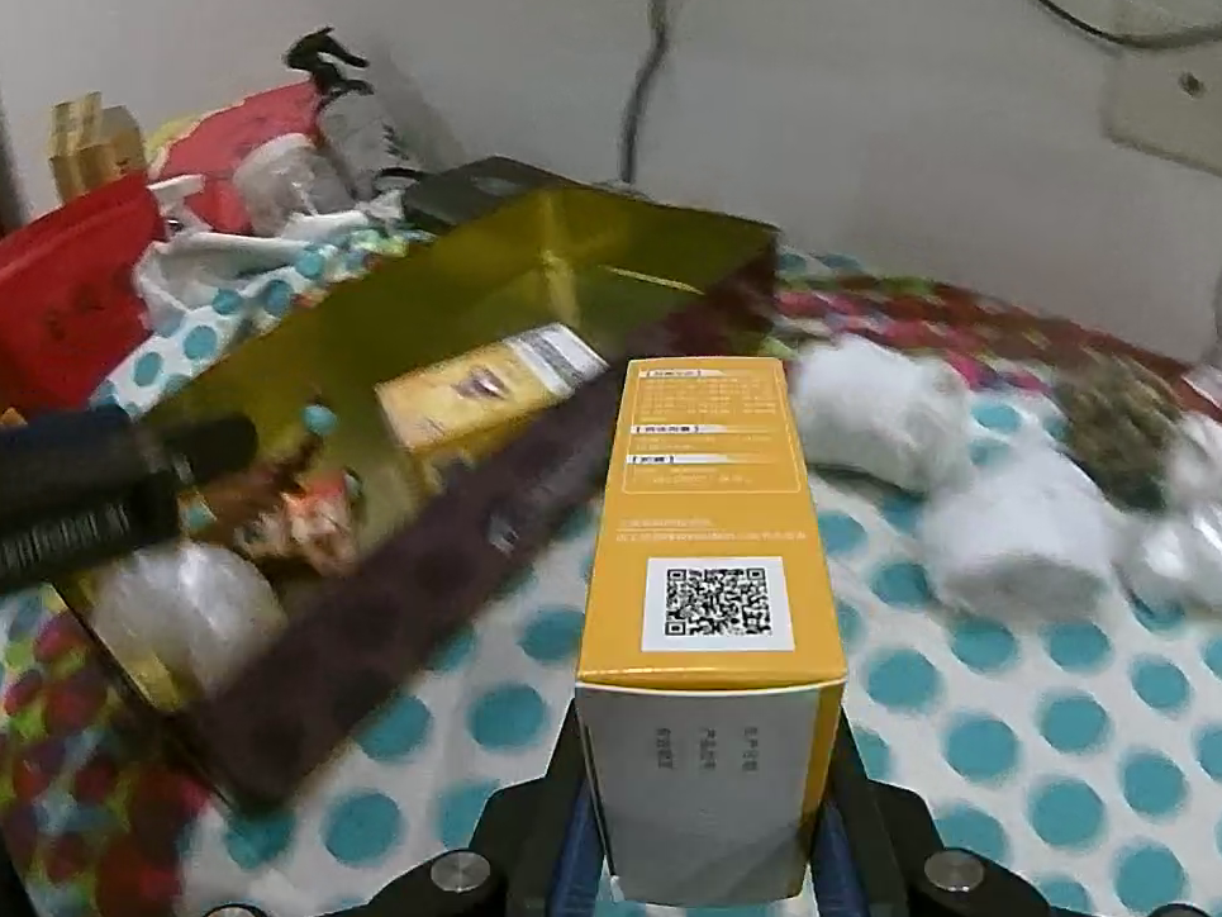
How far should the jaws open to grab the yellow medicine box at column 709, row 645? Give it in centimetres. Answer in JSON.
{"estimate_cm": 2.9}
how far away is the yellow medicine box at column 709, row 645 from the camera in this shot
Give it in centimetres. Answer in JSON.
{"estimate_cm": 8.7}
